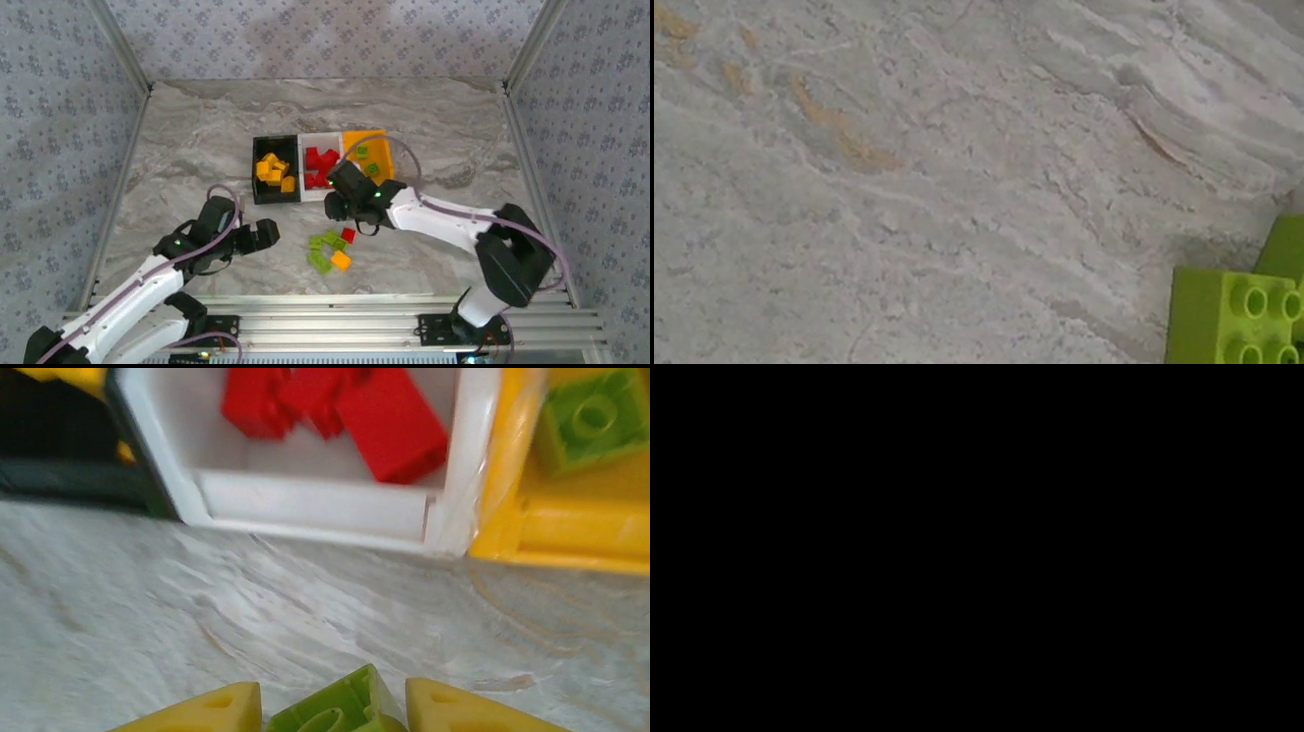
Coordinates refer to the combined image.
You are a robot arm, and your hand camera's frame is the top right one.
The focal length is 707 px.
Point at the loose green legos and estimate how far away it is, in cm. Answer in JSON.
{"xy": [1233, 325], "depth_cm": 19.8}
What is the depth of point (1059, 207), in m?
0.193
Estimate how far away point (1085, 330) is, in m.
0.198
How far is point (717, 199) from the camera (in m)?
0.151
